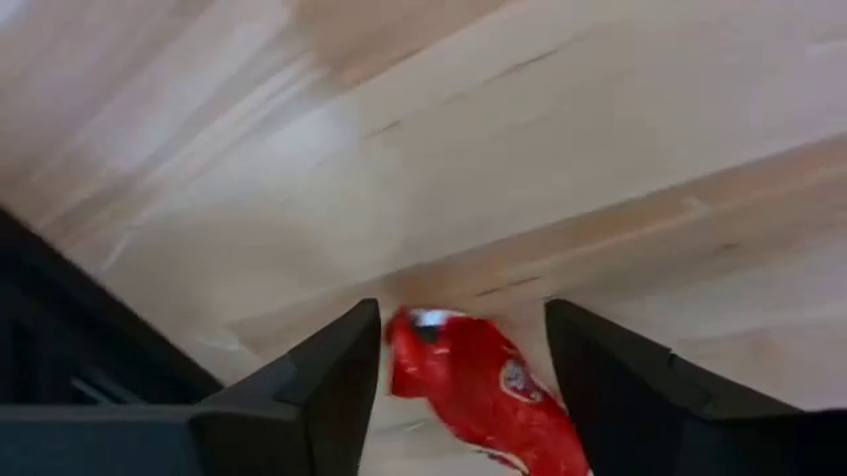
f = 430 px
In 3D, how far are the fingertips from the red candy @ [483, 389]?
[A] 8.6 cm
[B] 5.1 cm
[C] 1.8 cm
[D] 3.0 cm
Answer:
[C] 1.8 cm
